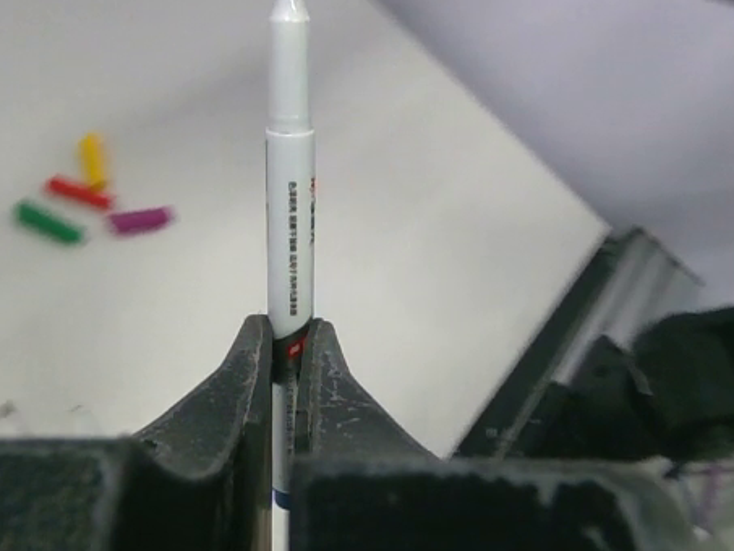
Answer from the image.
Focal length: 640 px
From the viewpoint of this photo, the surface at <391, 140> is 59.0 cm away.
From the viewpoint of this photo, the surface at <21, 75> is 42.6 cm away.
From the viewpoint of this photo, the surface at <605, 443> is 46.4 cm away.
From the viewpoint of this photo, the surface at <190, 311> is 39.8 cm away.
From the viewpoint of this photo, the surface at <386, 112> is 61.0 cm away.
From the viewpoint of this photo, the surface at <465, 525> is 3.3 cm away.
